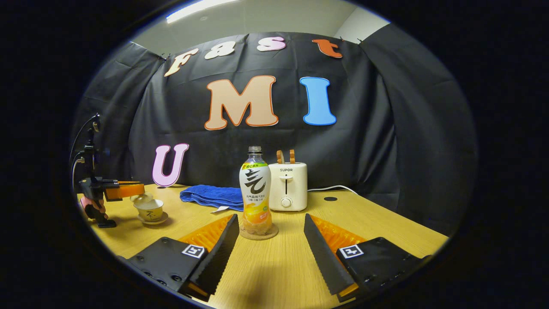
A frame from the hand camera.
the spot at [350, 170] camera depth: 61 centimetres
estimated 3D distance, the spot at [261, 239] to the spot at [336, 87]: 88 centimetres
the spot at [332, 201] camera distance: 45 centimetres
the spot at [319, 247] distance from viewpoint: 8 centimetres
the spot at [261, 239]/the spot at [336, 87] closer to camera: The spot at [261, 239]
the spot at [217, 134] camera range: 74 centimetres
